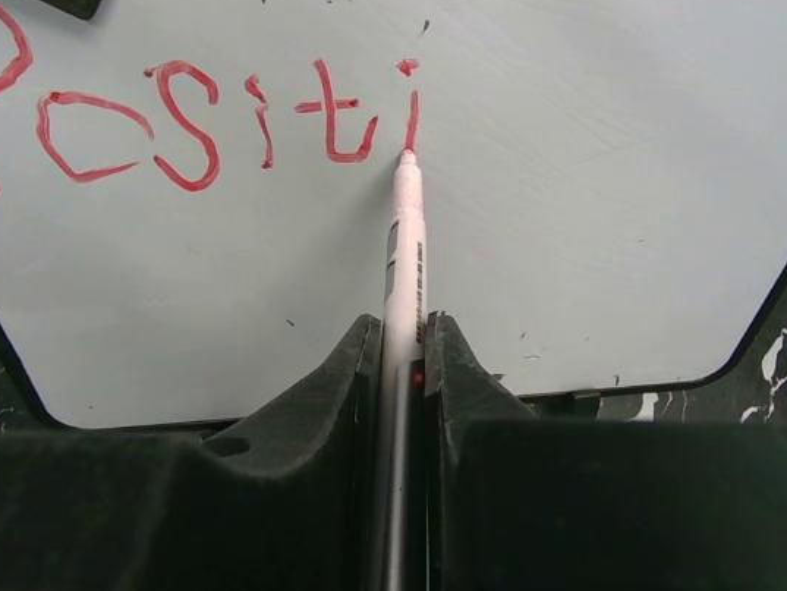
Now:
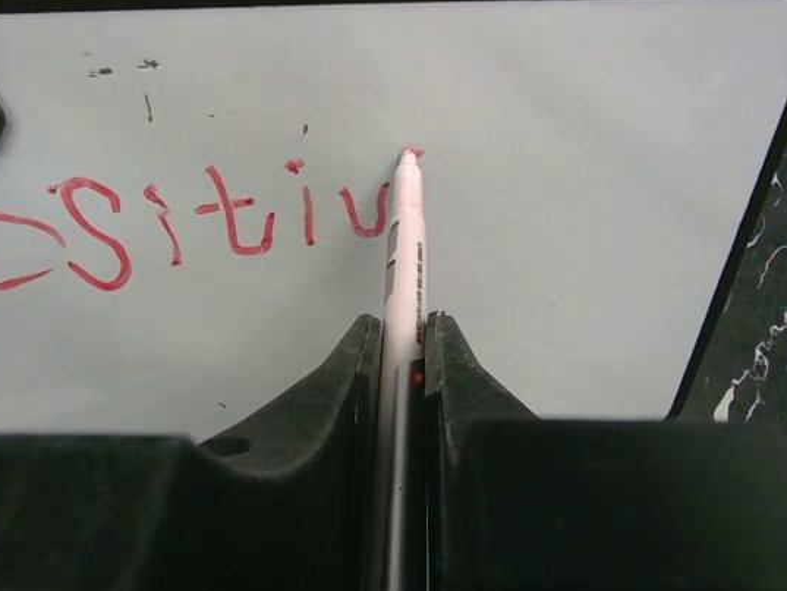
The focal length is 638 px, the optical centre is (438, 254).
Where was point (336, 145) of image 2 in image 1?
[454, 45]
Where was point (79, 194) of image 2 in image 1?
[176, 80]
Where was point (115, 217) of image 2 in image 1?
[210, 110]
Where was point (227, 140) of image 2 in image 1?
[342, 29]
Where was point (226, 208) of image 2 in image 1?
[328, 109]
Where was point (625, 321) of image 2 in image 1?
[707, 258]
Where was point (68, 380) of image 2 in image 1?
[139, 286]
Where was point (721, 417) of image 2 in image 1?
[769, 365]
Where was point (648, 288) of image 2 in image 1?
[738, 224]
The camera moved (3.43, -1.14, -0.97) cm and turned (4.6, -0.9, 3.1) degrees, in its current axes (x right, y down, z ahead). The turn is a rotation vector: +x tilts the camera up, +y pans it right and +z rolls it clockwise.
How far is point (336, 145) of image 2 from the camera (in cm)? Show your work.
In image 1: (454, 45)
Lens distortion: small
Without the rotation = (454, 45) rotated by (-4.6, 0.9, -3.1) degrees = (454, 99)
Disparity in x = 454 - 336 = 118 px
Pixels from centre = 454 - 438 = 16 px
Depth = (focal length * move right - pixels from centre * move ahead) / disparity = (638 * 3.43 - 16 * (-0.97)) / 118 = (2188.34 - (-15.52)) / 118 = 2203.86 / 118 = 18.7 cm
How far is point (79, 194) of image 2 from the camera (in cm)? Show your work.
In image 1: (176, 80)
Lens distortion: small
Without the rotation = (176, 80) rotated by (-4.6, 0.9, -3.1) degrees = (185, 149)
Disparity in x = 185 - 79 = 106 px
Pixels from centre = 185 - 438 = -253 px
Depth = (focal length * move right - pixels from centre * move ahead) / disparity = (638 * 3.43 - (-253) * (-0.97)) / 106 = (2188.34 - 245.41) / 106 = 1942.93 / 106 = 18.3 cm
